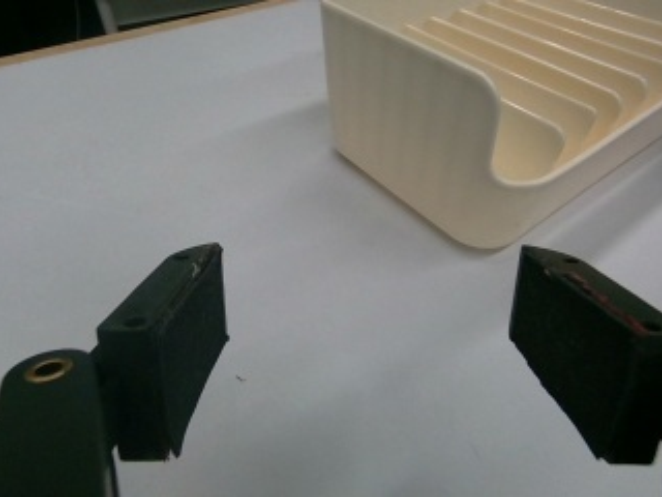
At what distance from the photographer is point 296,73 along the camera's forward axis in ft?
1.191

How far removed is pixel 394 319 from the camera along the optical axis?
0.203m

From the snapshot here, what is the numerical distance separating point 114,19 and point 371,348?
166.1 cm

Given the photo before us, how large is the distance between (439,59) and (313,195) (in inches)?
4.23

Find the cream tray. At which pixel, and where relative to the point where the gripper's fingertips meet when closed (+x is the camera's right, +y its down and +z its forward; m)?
(427, 114), offset (0.034, -0.067, 0.086)

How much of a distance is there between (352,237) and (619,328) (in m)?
0.172

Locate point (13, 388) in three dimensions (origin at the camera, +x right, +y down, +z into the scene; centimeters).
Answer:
(-4.4, 1.9, 6.1)

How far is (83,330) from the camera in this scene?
195 mm

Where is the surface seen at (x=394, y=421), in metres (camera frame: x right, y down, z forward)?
(0.024, 0.066, 0.171)

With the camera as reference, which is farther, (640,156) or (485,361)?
(640,156)

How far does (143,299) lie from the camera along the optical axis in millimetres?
76

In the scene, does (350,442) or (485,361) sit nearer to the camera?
(350,442)

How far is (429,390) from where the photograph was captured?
0.590 feet

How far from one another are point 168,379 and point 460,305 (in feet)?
0.534

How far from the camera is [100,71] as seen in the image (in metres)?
0.359

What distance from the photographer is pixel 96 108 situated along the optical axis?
31.9 cm

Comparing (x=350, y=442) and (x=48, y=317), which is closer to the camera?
(x=350, y=442)

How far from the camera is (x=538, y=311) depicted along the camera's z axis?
92 mm
